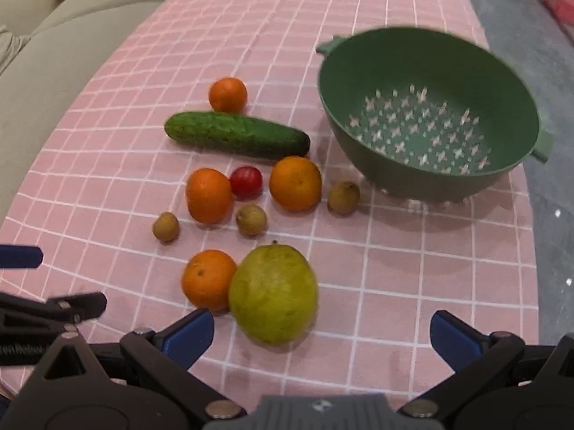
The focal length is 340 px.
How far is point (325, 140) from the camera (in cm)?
32.4
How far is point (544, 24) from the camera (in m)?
1.158
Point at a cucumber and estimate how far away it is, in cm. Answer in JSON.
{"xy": [237, 136], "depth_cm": 29.3}
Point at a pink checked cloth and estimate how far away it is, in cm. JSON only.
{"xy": [373, 279], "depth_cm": 26.3}
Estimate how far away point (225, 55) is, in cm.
40.0
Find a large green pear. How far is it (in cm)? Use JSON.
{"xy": [274, 294], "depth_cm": 20.0}
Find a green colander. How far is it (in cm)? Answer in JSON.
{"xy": [426, 120], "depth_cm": 33.2}
